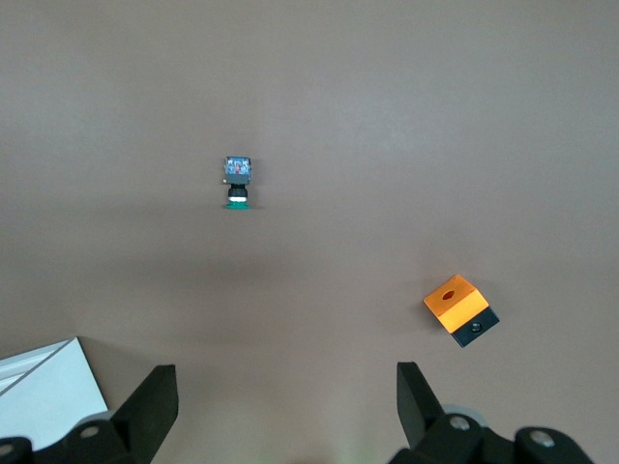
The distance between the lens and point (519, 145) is 57 centimeters.
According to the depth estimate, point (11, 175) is 58 centimeters from the camera.
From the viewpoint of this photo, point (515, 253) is 61 centimeters away.
